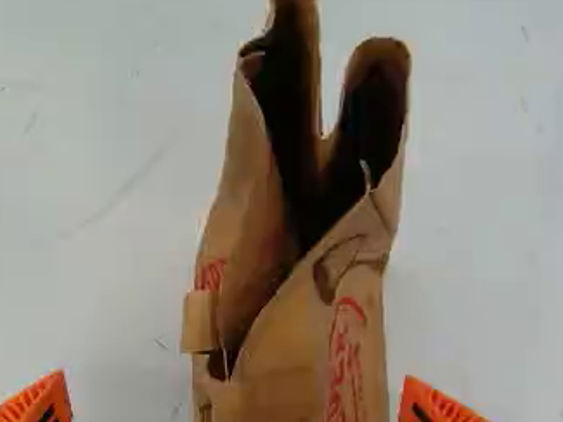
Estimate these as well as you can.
How far from the camera would you say the spot at (7, 40) is?
1) 2221 mm
2) 1010 mm
3) 460 mm
4) 4881 mm
3

how far away is the spot at (149, 9) from the camera in this shot
1) 1774 mm
2) 484 mm
3) 3397 mm
4) 926 mm
2

depth check: the spot at (333, 23) beyond the spot at (104, 236)?
1) No
2) Yes
2

depth of the spot at (210, 83)
1) 216 mm
2) 99 mm
3) 46 mm
4) 470 mm
4

